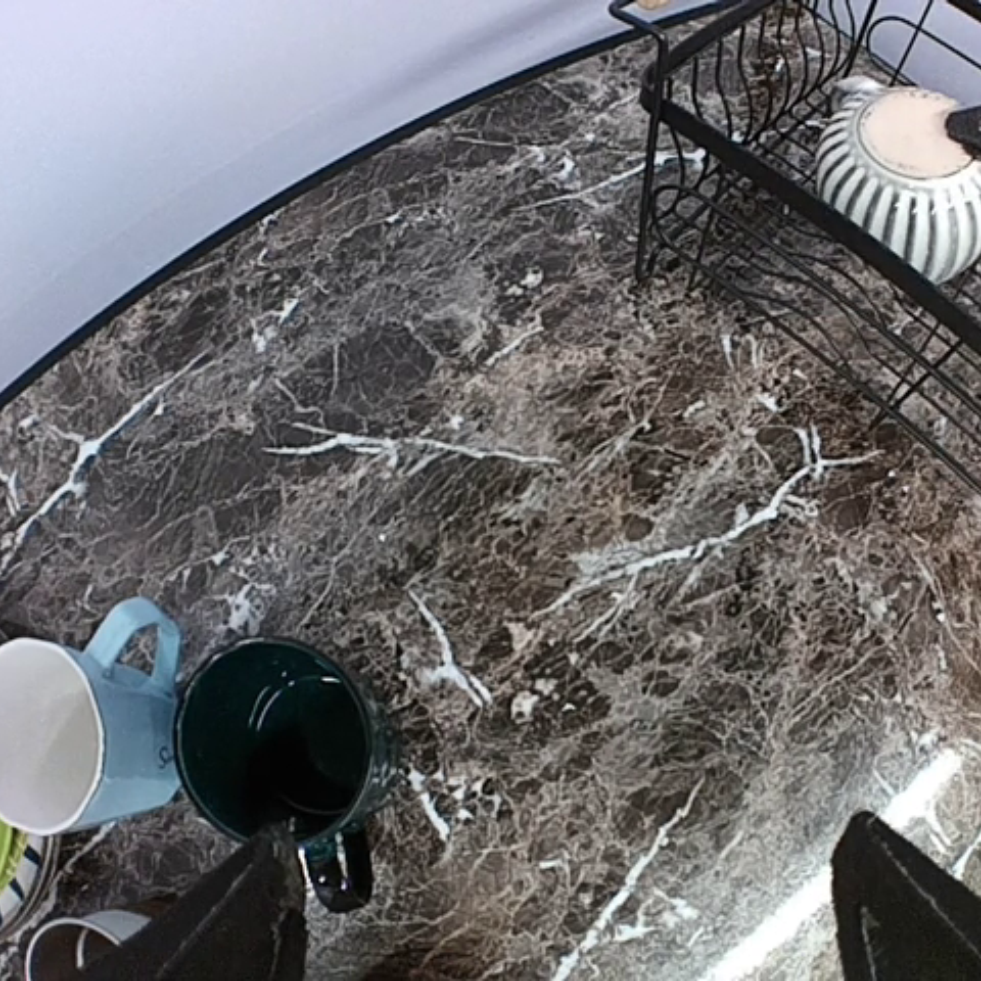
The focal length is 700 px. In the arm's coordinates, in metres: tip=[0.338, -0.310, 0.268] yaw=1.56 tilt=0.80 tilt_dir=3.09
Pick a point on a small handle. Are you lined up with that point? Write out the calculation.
Small handle: at (338, 863)
Where the gripper would land, going straight down: (546, 790)
Error right in the image ≈ -0.087 m
Error up in the image ≈ -0.031 m
Image right, in the arm's axes = (cos(yaw), sin(yaw)) = (cos(1.56), sin(1.56)) = (0.011, 1.000)
Image up, in the arm's axes = (-sin(yaw), cos(yaw)) = (-1.000, 0.011)
Move = error right × image right + error up × image up = -0.087 × (0.011, 1.000) + (-0.031) × (-1.000, 0.011) = (0.030, -0.087) m
New position = tip + move = (0.338, -0.310) + (0.030, -0.087) = (0.368, -0.397) m
Length of the move = √(0.030² + (-0.087)²) = 0.092 m
Lined up (within 0.02 m)? 0.092 ≥ 0.02, so no
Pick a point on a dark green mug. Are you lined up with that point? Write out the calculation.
Dark green mug: at (283, 744)
Where the gripper would land, going straight down: (546, 790)
Error right in the image ≈ -0.134 m
Error up in the image ≈ 0.018 m
Image right, in the arm's axes = (cos(yaw), sin(yaw)) = (cos(1.56), sin(1.56)) = (0.011, 1.000)
Image up, in the arm's axes = (-sin(yaw), cos(yaw)) = (-1.000, 0.011)
Move = error right × image right + error up × image up = -0.134 × (0.011, 1.000) + 0.018 × (-1.000, 0.011) = (-0.019, -0.134) m
New position = tip + move = (0.338, -0.310) + (-0.019, -0.134) = (0.319, -0.444) m
Length of the move = √((-0.019)² + (-0.134)²) = 0.135 m
Lined up (within 0.02 m)? 0.135 ≥ 0.02, so no
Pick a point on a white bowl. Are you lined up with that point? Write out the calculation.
White bowl: at (892, 172)
Where the gripper would land, going straight down: (546, 790)
Error right in the image ≈ 0.154 m
Error up in the image ≈ 0.249 m
Image right, in the arm's axes = (cos(yaw), sin(yaw)) = (cos(1.56), sin(1.56)) = (0.011, 1.000)
Image up, in the arm's axes = (-sin(yaw), cos(yaw)) = (-1.000, 0.011)
Move = error right × image right + error up × image up = 0.154 × (0.011, 1.000) + 0.249 × (-1.000, 0.011) = (-0.247, 0.157) m
New position = tip + move = (0.338, -0.310) + (-0.247, 0.157) = (0.091, -0.153) m
Length of the move = √((-0.247)² + 0.157²) = 0.293 m
Lined up (within 0.02 m)? 0.293 ≥ 0.02, so no
